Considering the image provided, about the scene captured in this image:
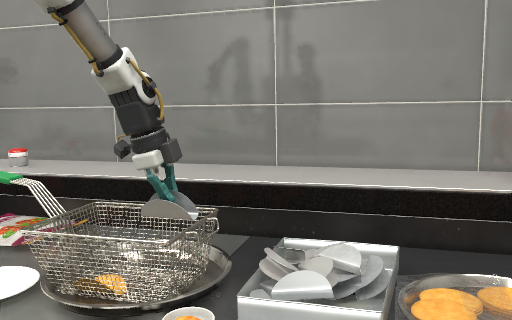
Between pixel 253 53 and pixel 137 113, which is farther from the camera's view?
pixel 253 53

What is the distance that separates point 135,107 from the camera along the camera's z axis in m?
0.763

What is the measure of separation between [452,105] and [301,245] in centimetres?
64.6

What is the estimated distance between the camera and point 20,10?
1730 mm

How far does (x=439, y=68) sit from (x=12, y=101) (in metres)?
1.546

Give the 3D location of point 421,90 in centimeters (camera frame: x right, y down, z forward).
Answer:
(48.5, -20.4, 135.8)

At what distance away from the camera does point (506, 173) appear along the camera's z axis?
50.92 inches

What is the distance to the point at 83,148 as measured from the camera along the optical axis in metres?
1.732

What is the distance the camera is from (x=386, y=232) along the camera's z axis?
1.163m

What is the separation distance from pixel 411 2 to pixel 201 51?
2.195 ft

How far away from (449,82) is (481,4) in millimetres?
224

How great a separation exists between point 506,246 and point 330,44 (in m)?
0.740

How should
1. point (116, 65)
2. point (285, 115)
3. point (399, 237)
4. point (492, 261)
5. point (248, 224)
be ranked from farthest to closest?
1. point (285, 115)
2. point (248, 224)
3. point (399, 237)
4. point (492, 261)
5. point (116, 65)

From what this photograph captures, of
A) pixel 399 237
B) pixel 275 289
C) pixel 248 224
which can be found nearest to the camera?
pixel 275 289

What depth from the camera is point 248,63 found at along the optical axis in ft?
4.920

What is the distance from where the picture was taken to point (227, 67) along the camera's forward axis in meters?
1.522

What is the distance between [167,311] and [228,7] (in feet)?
3.320

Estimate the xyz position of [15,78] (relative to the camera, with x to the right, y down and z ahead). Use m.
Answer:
(-0.924, -0.313, 1.779)

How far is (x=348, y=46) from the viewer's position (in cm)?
140.1

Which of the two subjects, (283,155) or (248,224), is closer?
(248,224)

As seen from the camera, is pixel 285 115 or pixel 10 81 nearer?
pixel 285 115

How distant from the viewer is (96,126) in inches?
67.01

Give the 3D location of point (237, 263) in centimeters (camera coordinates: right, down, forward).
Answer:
(-4.3, 23.8, 106.6)
